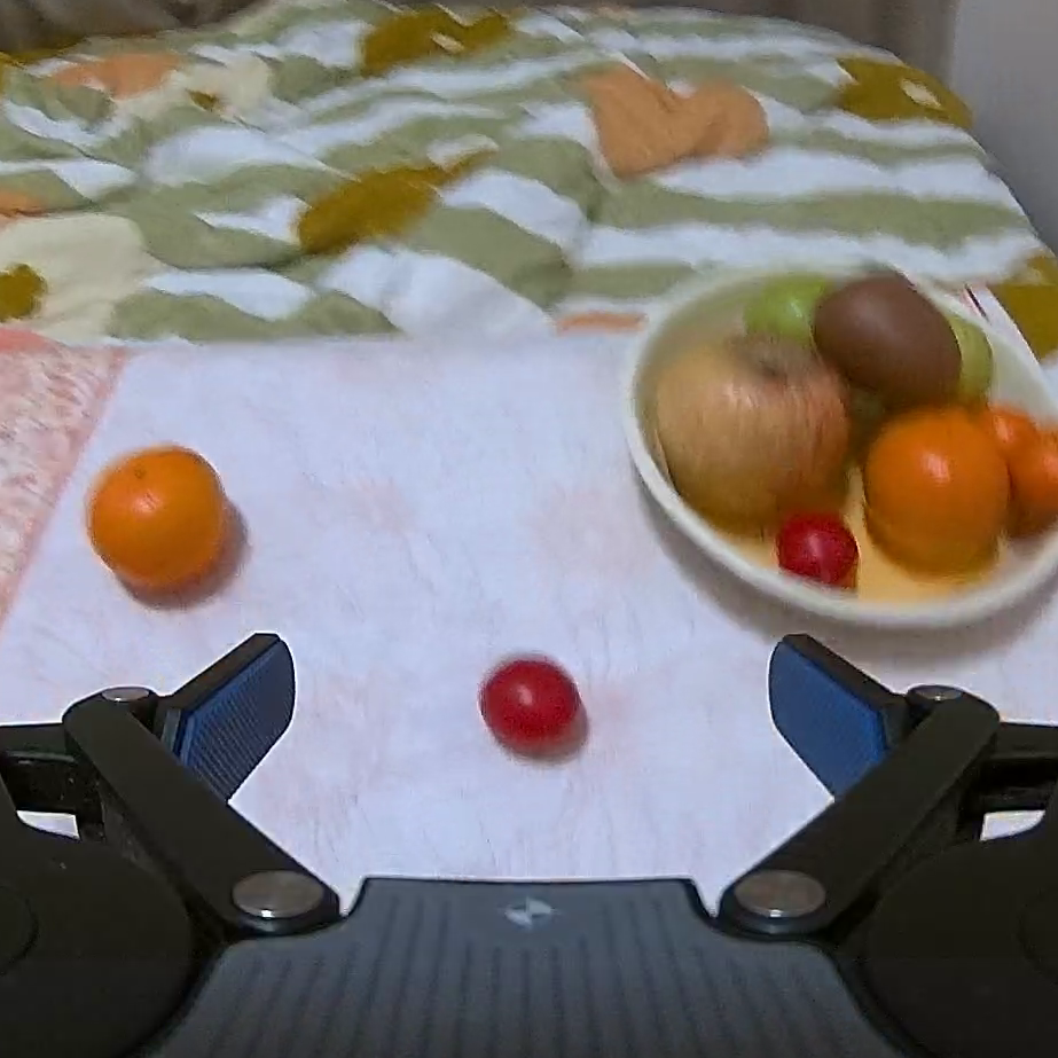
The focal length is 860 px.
teleop here, will the small red fruit @ x=531, y=704 fit between the pads at 5.7 cm open?
yes
I want to know how far the apple @ x=750, y=432 is from the camera.
28.3 cm
Between the kiwi @ x=886, y=342 and the mandarin @ x=157, y=517, what's the distance?
27.4 cm
Compute the depth of the cream bowl @ x=744, y=558 in camera coordinates.
27.7 cm
